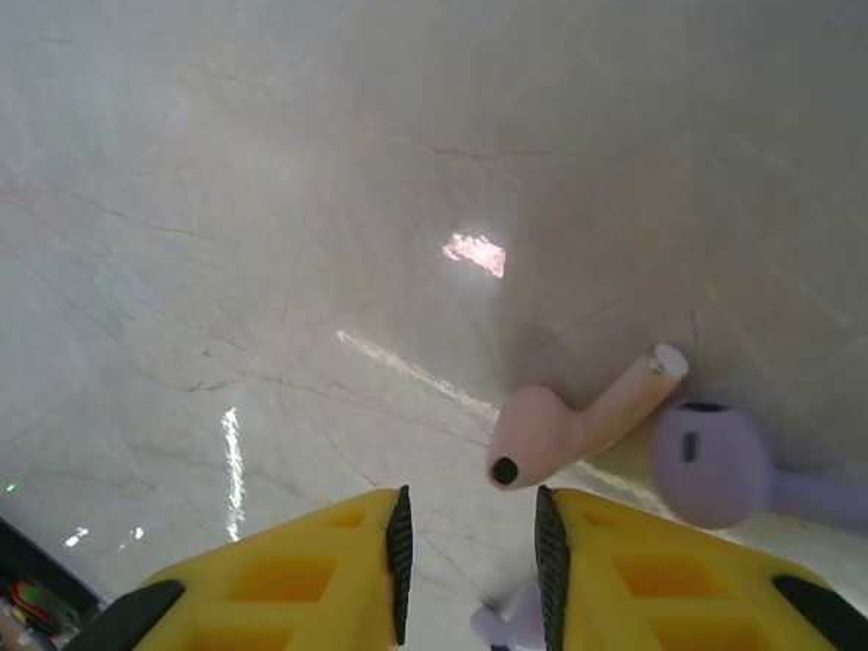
Query: If I put my fingers on the right side of the pinkish earbud at (539,437), from the camera's view, are they between the pinkish earbud at (539,437) and the lilac earbud at (715,475)?
Result: yes
Query: If this image were rotated a full 360 degrees, on which side of the lilac earbud at (715,475) would the pinkish earbud at (539,437) be, left or right?
Result: left
